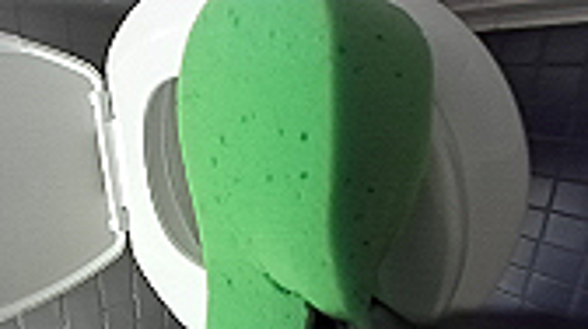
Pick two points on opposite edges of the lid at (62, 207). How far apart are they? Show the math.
Actual size ~ 32.0 cm
Edges: (62, 292), (63, 57)
Size in pixels = sqrt((63 - 62)**2 + (292 - 57)**2) = 235 px
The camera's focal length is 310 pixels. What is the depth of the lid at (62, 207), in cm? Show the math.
Depth = focal length * actual size / size in pixels = 310 * 32.0 / 235 = 42.2 cm
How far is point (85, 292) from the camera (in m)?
0.728
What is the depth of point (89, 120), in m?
0.430
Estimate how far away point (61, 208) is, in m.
0.422
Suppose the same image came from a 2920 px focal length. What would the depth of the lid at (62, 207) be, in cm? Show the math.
Depth = focal length * actual size / size in pixels = 2920 * 32.0 / 235 = 397.6 cm
